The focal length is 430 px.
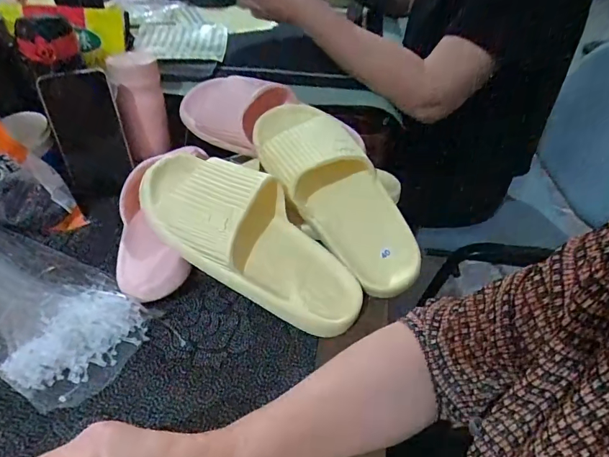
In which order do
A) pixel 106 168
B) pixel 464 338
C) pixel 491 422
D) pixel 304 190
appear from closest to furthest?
pixel 491 422 → pixel 464 338 → pixel 304 190 → pixel 106 168

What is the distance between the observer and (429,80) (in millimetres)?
856

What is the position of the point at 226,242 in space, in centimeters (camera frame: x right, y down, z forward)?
(-7.5, 1.3, 40.9)

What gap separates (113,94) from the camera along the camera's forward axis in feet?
1.798

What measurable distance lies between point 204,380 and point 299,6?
61.8cm

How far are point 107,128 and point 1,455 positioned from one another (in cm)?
37.9

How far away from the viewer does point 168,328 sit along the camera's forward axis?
1.384 feet

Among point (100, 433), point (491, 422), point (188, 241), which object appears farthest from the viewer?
point (188, 241)

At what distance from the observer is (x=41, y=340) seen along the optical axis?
378 millimetres

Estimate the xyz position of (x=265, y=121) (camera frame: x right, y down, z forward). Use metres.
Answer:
(-0.048, -0.130, 0.519)

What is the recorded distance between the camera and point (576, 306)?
9.02 inches

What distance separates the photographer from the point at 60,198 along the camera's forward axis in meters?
0.523

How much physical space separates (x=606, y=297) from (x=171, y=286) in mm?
365

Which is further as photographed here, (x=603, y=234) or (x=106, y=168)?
(x=106, y=168)

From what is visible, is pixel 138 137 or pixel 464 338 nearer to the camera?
pixel 464 338

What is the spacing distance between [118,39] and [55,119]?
0.157m

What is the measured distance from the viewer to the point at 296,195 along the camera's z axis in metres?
0.467

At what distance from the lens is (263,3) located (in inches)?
29.65

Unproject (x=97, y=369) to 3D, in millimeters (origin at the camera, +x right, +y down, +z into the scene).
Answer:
(-187, 128, 385)

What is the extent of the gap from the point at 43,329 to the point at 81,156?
0.841ft

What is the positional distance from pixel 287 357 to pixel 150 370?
0.415 ft

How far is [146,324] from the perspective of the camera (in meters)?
0.417

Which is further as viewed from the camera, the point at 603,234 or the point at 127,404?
the point at 127,404
